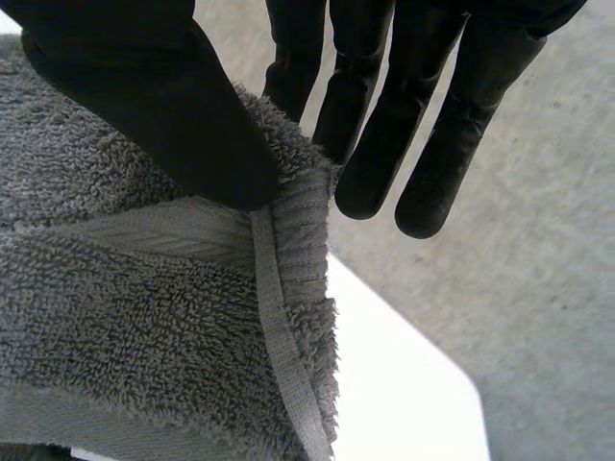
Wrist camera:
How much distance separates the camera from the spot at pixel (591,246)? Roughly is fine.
Approx. 61 cm.
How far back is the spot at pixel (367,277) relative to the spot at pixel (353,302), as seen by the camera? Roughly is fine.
Approx. 10 cm.
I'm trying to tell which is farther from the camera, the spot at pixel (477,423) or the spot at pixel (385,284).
The spot at pixel (385,284).
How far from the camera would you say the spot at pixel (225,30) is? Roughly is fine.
Approx. 76 cm.
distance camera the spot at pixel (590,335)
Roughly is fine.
Approx. 63 cm.
